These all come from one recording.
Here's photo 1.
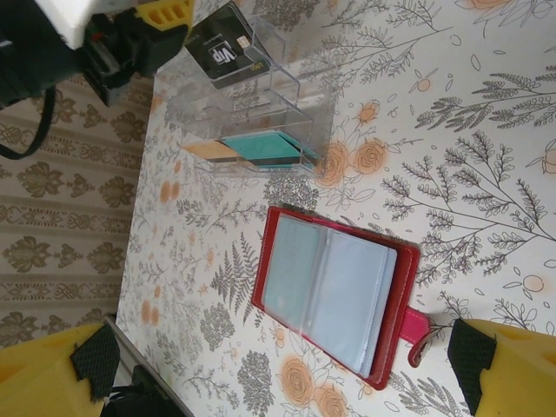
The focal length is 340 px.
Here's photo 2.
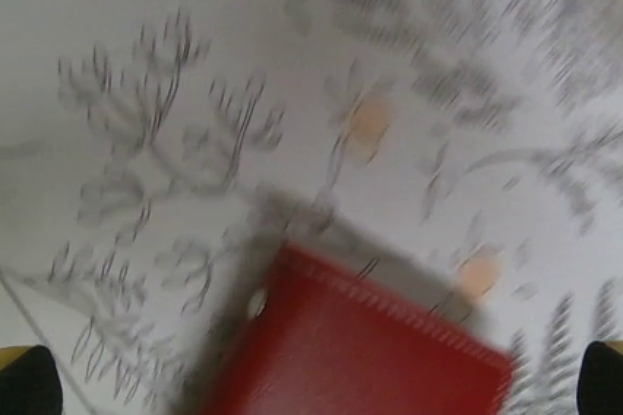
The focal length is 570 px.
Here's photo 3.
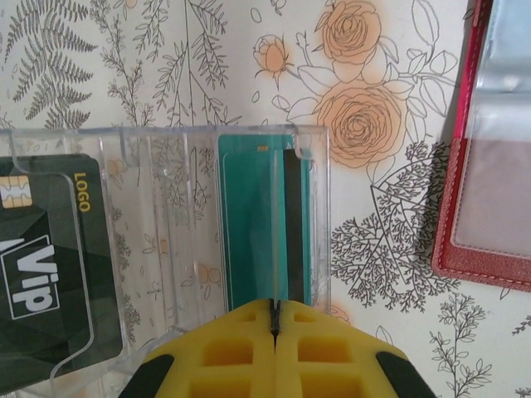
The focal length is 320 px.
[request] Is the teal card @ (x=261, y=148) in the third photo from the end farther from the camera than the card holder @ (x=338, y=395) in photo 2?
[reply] yes
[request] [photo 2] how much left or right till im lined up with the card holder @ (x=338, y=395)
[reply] 0.6 centimetres to the right
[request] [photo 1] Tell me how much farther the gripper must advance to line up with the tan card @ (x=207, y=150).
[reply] approx. 32.3 centimetres
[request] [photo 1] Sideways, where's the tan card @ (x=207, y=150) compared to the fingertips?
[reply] 8.5 centimetres to the left
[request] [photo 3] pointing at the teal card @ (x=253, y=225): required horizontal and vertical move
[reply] 0.8 centimetres to the left, 0.4 centimetres up
